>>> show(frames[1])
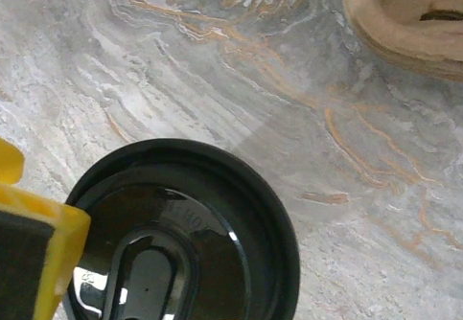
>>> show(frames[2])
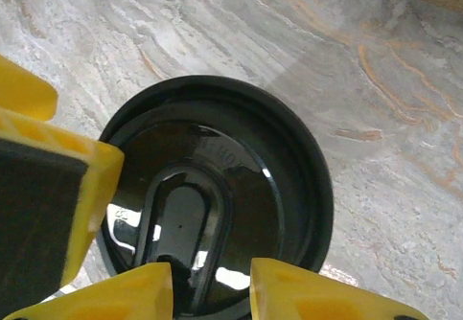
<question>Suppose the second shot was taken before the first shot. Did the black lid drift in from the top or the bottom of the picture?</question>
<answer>The top.</answer>
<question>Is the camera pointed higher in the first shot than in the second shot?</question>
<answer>Yes.</answer>
